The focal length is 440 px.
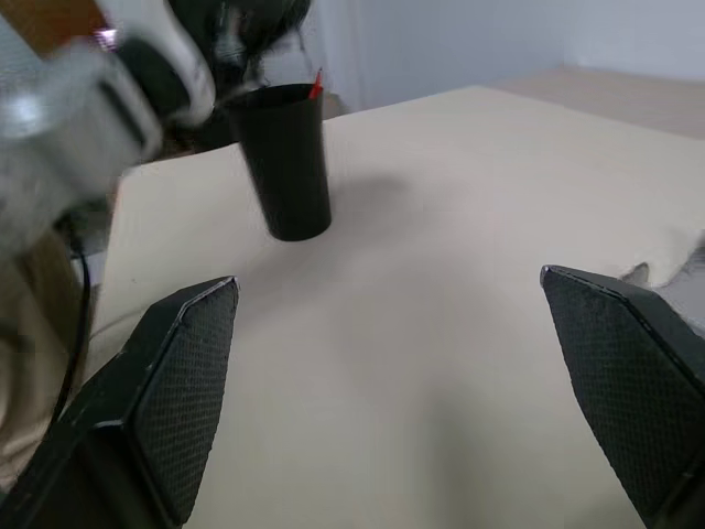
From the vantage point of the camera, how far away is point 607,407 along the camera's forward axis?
0.250ft

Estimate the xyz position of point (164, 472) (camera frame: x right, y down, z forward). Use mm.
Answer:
(-26, 30, 62)

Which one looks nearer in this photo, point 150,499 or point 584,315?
point 150,499

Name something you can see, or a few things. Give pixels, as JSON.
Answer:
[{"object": "cup", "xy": [288, 165]}]

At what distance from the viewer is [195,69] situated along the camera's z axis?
9.43 inches

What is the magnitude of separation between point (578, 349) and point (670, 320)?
0.020 meters

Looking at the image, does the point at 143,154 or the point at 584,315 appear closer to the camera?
the point at 584,315

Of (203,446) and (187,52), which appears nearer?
(203,446)

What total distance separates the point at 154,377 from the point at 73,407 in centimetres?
1.0

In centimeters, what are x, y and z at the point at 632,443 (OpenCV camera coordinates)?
(4.6, 2.9, 6.9)

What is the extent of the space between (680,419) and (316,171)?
1.084 ft

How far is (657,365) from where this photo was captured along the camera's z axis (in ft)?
0.210

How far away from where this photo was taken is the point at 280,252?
39.3 centimetres

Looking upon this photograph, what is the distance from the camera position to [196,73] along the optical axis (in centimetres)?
24.1

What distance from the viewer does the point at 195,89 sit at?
0.244 meters

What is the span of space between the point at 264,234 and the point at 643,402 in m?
0.382

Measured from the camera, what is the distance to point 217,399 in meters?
0.084

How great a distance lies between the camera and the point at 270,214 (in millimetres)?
386
